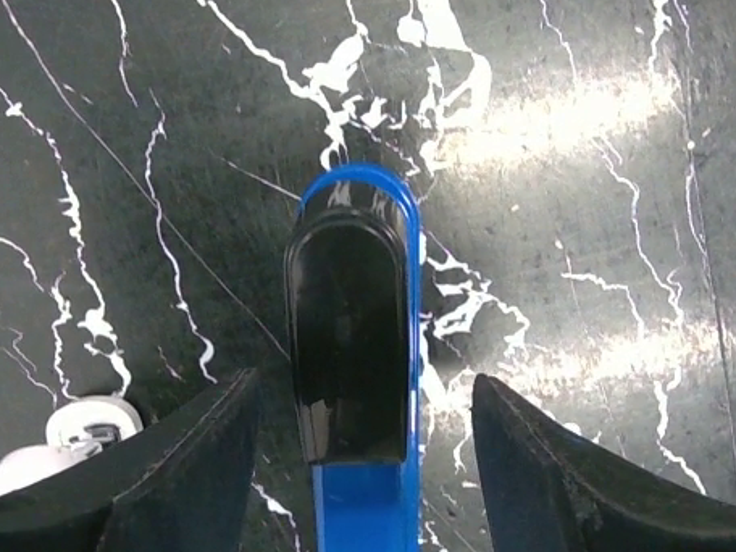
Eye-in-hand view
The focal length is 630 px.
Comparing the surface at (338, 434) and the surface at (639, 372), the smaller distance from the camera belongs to the surface at (338, 434).
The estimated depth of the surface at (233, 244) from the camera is 19.7 centimeters.
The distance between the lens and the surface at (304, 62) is 18.8 centimeters.
